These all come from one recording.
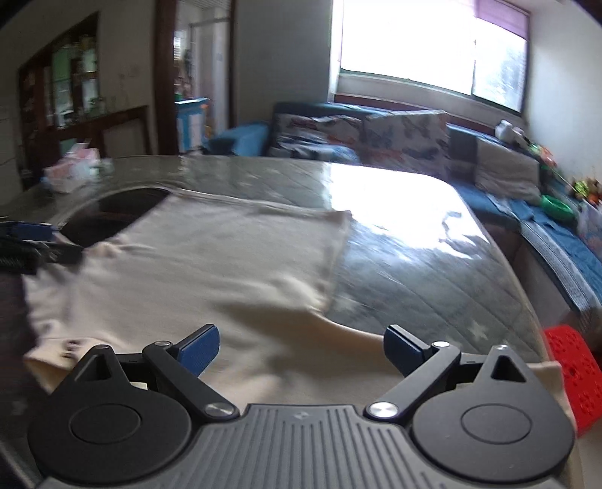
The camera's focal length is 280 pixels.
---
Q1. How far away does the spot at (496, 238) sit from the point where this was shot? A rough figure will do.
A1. Approx. 4 ft

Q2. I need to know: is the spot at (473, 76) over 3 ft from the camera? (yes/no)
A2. Yes

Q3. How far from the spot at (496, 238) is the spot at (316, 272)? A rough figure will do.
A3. Approx. 5 ft

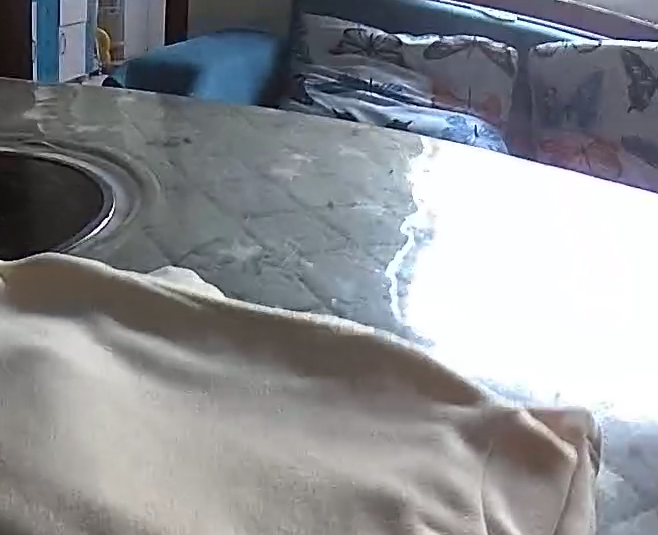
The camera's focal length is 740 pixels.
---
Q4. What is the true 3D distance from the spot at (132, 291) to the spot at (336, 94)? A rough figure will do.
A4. Approx. 5 ft

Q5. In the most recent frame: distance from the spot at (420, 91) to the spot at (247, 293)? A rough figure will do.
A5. Approx. 5 ft

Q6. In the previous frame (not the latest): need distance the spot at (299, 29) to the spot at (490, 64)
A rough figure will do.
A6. Approx. 7 ft

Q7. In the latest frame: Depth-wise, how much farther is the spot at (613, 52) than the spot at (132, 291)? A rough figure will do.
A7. Approx. 5 ft

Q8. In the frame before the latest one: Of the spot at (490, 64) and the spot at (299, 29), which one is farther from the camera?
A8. The spot at (490, 64)

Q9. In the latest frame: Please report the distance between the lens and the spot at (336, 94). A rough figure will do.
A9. Approx. 6 ft

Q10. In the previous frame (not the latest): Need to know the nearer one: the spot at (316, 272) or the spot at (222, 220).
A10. The spot at (316, 272)

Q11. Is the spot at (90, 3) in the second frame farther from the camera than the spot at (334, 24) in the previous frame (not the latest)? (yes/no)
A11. Yes

